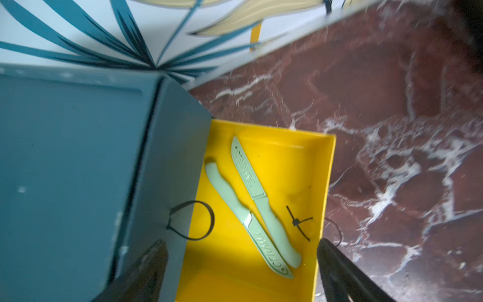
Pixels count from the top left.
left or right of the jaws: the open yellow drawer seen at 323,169 The open yellow drawer seen at 323,169? right.
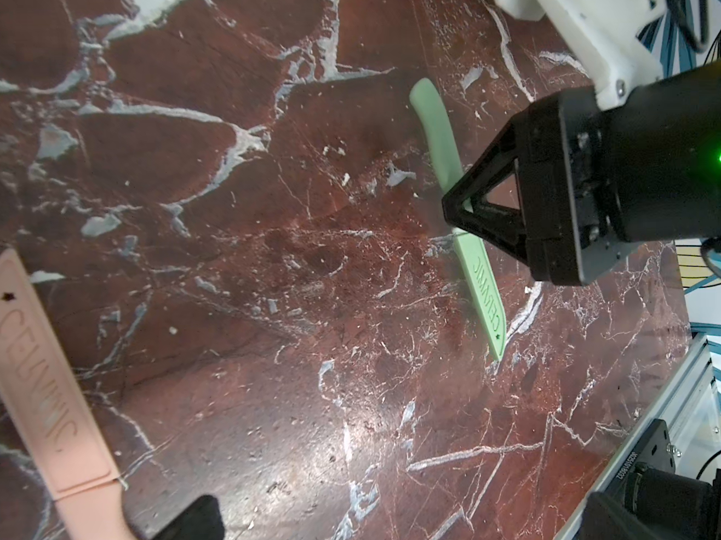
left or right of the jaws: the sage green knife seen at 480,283 The sage green knife seen at 480,283? right.
